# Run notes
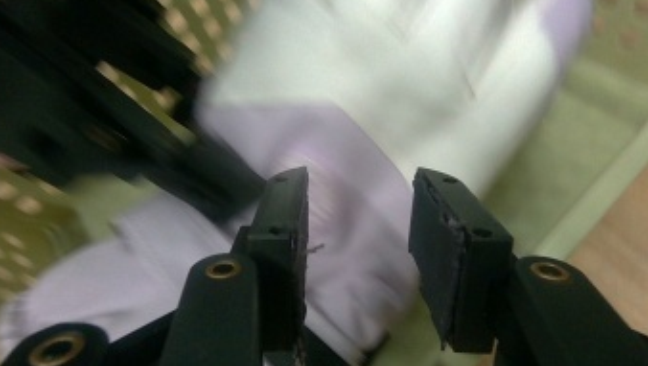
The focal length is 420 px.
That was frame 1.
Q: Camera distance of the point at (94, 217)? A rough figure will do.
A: roughly 22 centimeters
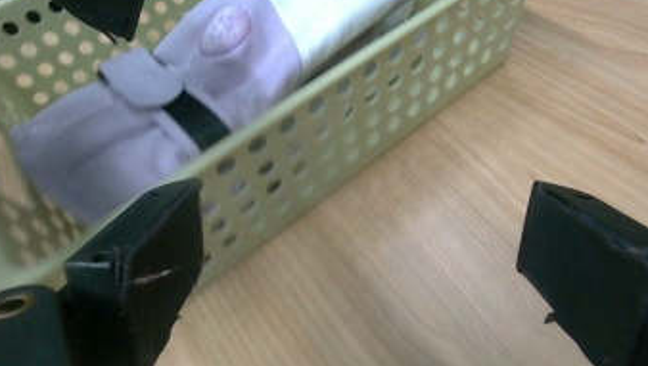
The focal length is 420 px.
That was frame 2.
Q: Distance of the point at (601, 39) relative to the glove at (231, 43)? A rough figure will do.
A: roughly 24 centimeters
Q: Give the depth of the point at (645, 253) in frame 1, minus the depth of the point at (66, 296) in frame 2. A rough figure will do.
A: 10 centimeters
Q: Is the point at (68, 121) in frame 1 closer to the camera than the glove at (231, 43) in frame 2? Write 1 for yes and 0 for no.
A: 1
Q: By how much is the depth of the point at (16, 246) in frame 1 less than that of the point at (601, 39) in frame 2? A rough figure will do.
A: 7 centimeters
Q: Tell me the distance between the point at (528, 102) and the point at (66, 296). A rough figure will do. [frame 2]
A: roughly 25 centimeters
